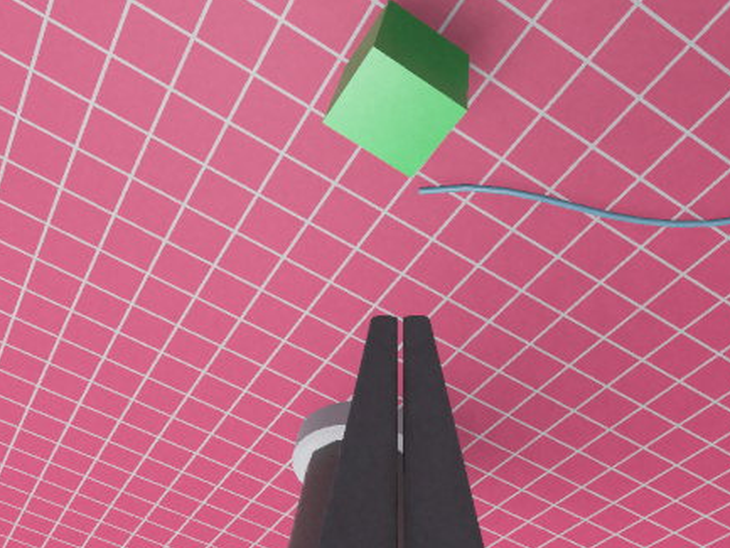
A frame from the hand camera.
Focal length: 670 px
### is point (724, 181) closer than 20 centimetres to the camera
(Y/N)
N

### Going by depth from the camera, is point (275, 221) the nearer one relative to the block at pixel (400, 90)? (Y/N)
N

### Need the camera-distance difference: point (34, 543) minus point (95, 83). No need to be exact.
28 centimetres

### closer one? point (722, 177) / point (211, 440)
point (722, 177)

